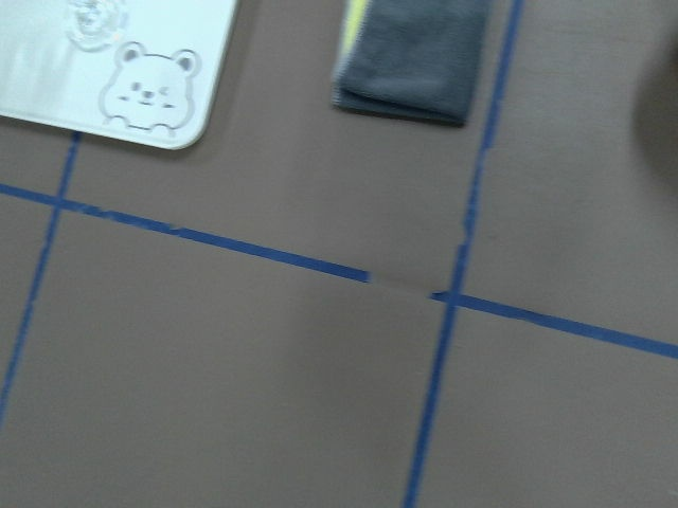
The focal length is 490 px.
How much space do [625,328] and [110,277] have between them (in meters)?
0.455

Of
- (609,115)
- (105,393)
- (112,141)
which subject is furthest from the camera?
(112,141)

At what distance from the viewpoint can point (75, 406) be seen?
18.21 inches

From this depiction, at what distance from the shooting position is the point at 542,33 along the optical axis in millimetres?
423

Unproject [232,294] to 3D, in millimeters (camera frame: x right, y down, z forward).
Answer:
(-98, 39, 447)

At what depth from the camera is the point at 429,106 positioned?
420 millimetres

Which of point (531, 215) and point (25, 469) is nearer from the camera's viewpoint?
point (531, 215)

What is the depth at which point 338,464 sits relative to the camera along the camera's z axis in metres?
0.409

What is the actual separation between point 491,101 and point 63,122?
42.3 cm

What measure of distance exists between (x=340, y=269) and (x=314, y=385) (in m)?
0.103

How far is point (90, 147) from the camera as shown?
1.630 ft

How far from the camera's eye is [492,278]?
404 millimetres

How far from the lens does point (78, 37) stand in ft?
1.687

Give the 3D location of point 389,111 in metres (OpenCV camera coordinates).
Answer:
(0.044, -0.125, 0.436)

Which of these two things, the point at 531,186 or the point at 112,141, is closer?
the point at 531,186

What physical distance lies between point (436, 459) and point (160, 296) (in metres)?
0.285

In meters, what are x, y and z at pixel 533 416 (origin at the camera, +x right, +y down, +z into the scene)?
(0.152, 0.129, 0.385)

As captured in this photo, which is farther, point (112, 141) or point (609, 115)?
point (112, 141)

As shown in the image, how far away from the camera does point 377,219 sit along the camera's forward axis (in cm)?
43.0

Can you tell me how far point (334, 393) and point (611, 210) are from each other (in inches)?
10.73

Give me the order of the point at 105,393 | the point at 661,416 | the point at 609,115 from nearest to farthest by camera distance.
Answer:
the point at 661,416
the point at 609,115
the point at 105,393

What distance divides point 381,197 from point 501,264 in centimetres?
11.6

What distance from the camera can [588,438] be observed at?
1.230 ft
